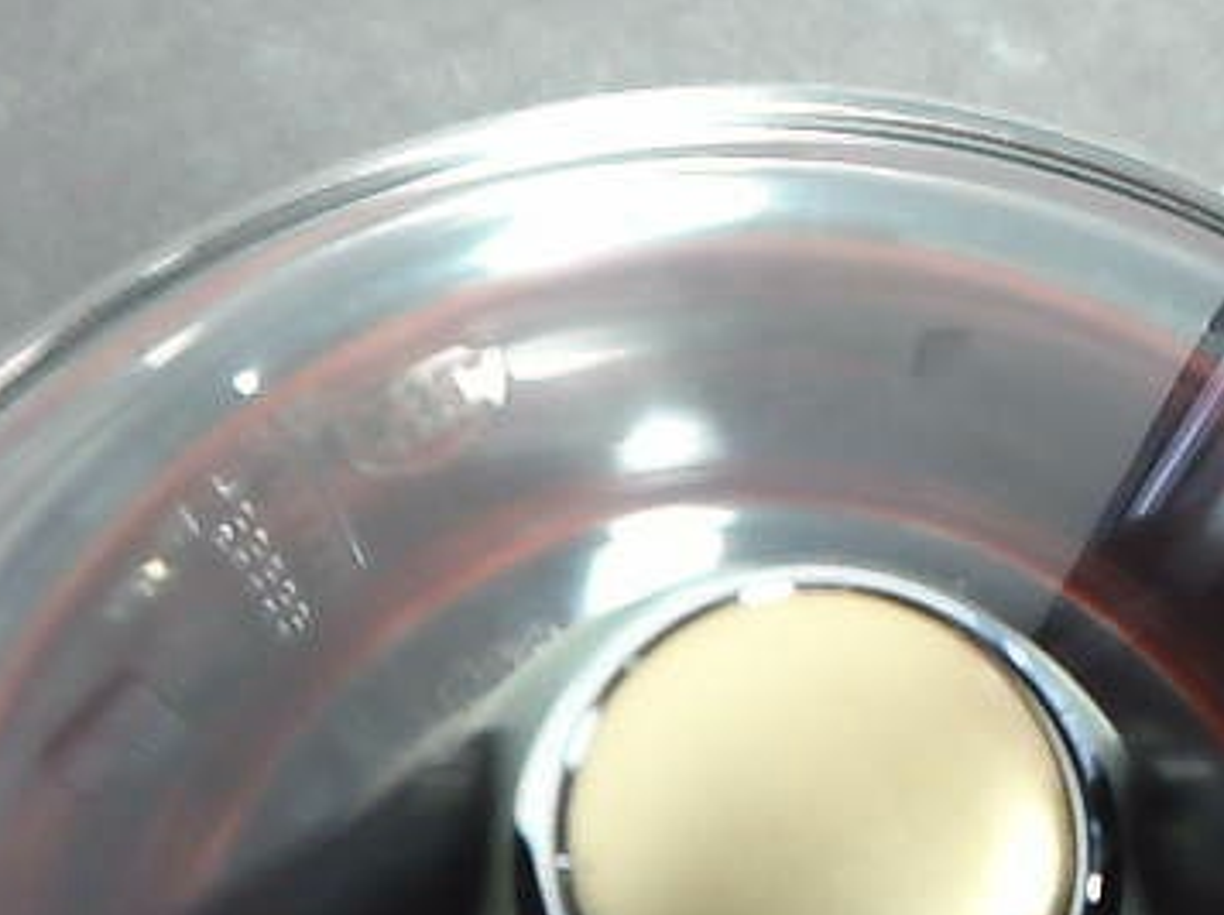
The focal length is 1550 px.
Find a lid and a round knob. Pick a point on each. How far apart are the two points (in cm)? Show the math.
Lid: pixel (824, 474), depth ~ 22.5 cm
Round knob: pixel (824, 800), depth ~ 12.3 cm
Difference across the image ~ 2.5 cm
Depth difference = 22.5 - 12.3 = 10.2 cm
Total distance = sqrt(difference across the image**2 + depth difference**2) = sqrt(2.5**2 + 10.2**2) = 10.5 cm
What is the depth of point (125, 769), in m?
0.20
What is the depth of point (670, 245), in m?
0.22
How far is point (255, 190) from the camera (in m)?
0.37
